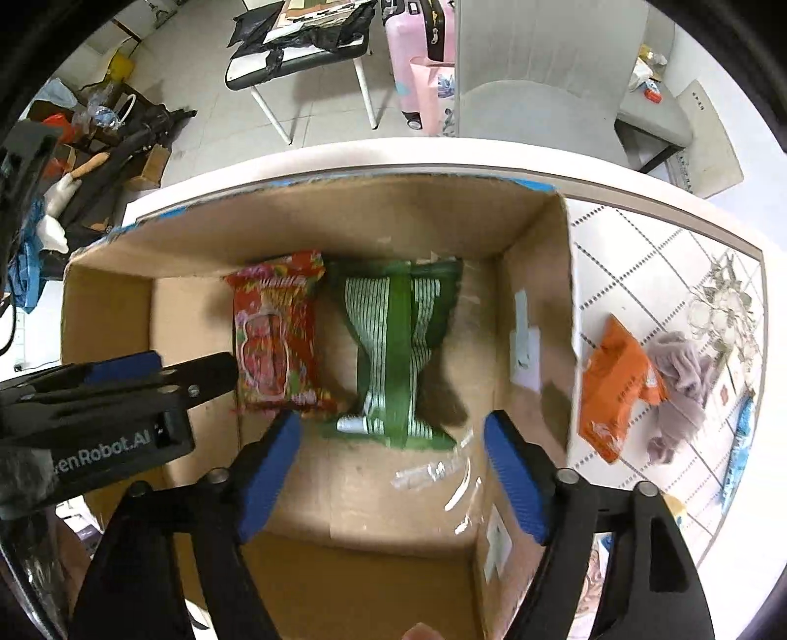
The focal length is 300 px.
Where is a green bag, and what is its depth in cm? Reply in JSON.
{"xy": [401, 345], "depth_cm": 15.5}
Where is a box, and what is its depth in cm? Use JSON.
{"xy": [536, 275], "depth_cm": 12.4}
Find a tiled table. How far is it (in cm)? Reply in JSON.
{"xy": [639, 246], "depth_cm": 18.5}
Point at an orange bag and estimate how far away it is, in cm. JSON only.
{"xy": [615, 383], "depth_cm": 15.0}
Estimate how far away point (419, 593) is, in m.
0.159
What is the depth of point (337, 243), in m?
0.170
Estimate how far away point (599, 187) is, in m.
0.189
